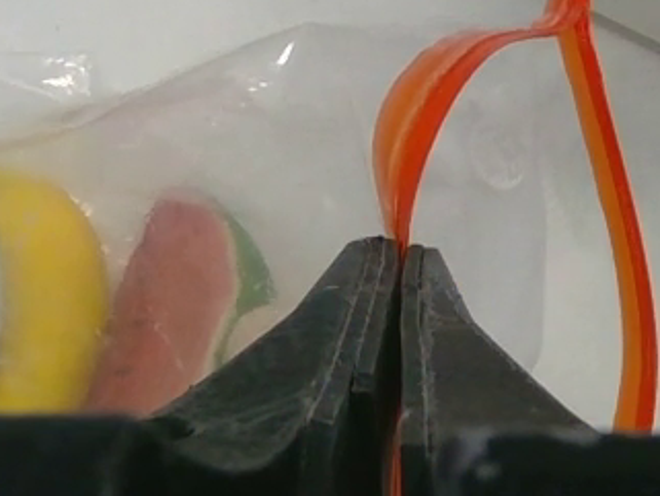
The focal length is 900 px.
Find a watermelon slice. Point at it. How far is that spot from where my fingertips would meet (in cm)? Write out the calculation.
Where the fingertips would meet: pixel (400, 260), depth ≈ 14.9 cm
Watermelon slice: pixel (196, 282), depth ≈ 33.0 cm
Ahead = object depth - fingertip depth = 33.0 - 14.9 = 18.1 cm
Right of the fingertips ≈ -8.1 cm
Down from the fingertips ≈ 2.9 cm
Total distance = √(ahead² + right² + down²) = √(18.1² + (-8.1)² + 2.9²) = 20.0 cm
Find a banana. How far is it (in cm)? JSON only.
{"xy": [44, 237], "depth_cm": 31.9}
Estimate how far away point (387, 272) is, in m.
0.129
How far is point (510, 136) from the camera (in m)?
0.408
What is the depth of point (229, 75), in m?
0.386
